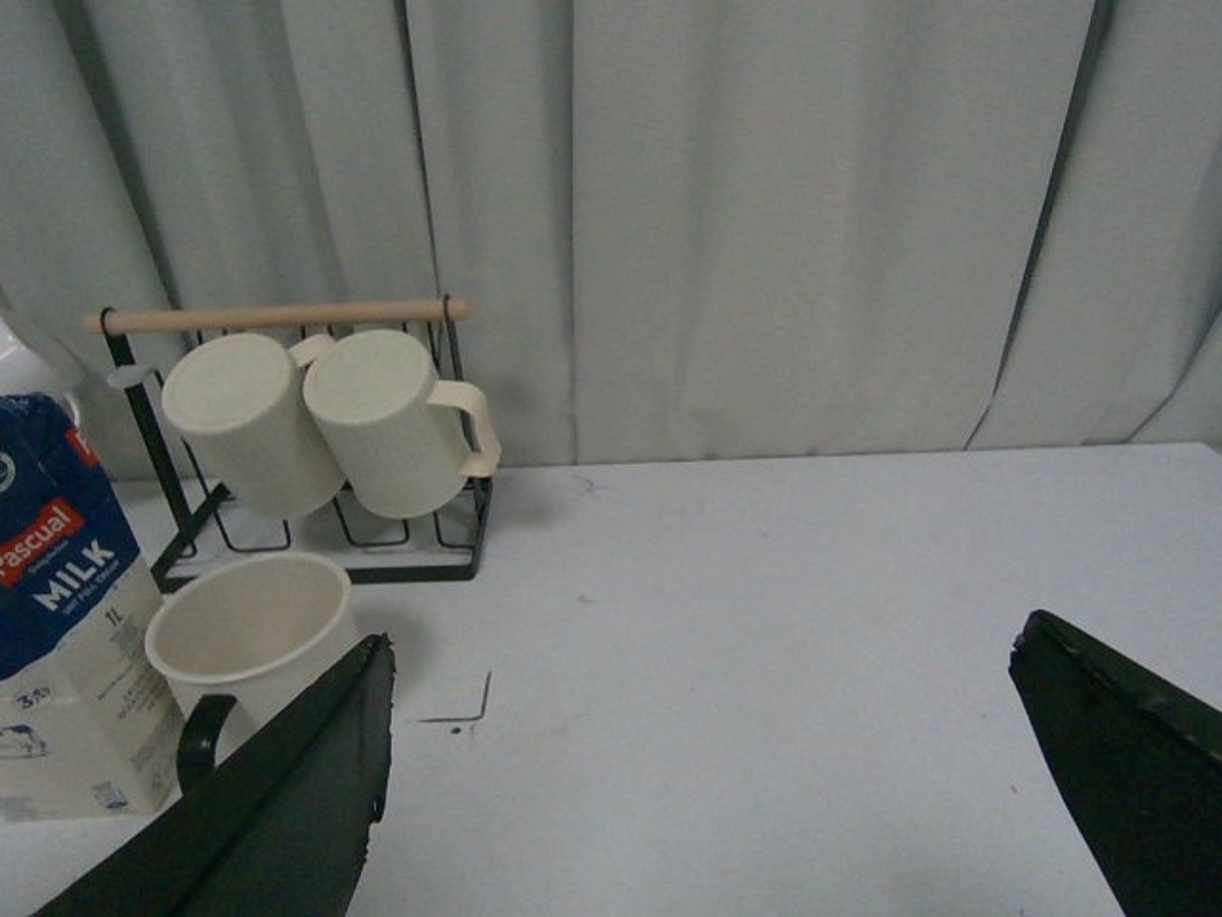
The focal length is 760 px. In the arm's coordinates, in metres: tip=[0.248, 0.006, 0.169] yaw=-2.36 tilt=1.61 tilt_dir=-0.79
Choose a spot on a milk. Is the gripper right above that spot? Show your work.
Milk: at (67, 591)
Going straight down, the gripper lands: below the image
Gap right in the image ≈ -0.242 m
Gap up in the image ≈ 0.179 m
Image right, in the arm's axes = (cos(yaw), sin(yaw)) = (cos(-2.36), sin(-2.36)) = (-0.710, -0.704)
Image up, in the arm's axes = (-sin(yaw), cos(yaw)) = (0.704, -0.710)
Move = gap right × image right + gap up × image up = -0.242 × (-0.710, -0.704) + 0.179 × (0.704, -0.710) = (0.298, 0.043) m
Goal = tip + move = (0.248, 0.006) + (0.298, 0.043) = (0.546, 0.049) m
Distance to move = √(0.298² + 0.043²) = 0.301 m
Lined up (within 0.02 m)? 0.301 ≥ 0.02, so no
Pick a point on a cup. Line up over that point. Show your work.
Cup: at (254, 619)
Going straight down, the gripper lands: below the image
Gap right in the image ≈ -0.211 m
Gap up in the image ≈ 0.252 m
Image right, in the arm's axes = (cos(yaw), sin(yaw)) = (cos(-2.36), sin(-2.36)) = (-0.710, -0.704)
Image up, in the arm's axes = (-sin(yaw), cos(yaw)) = (0.704, -0.710)
Move = gap right × image right + gap up × image up = -0.211 × (-0.710, -0.704) + 0.252 × (0.704, -0.710) = (0.327, -0.030) m
Goal = tip + move = (0.248, 0.006) + (0.327, -0.030) = (0.575, -0.024) m
Distance to move = √(0.327² + (-0.030)²) = 0.328 m
Already lined up (within 0.02 m)? 0.328 ≥ 0.02, so no
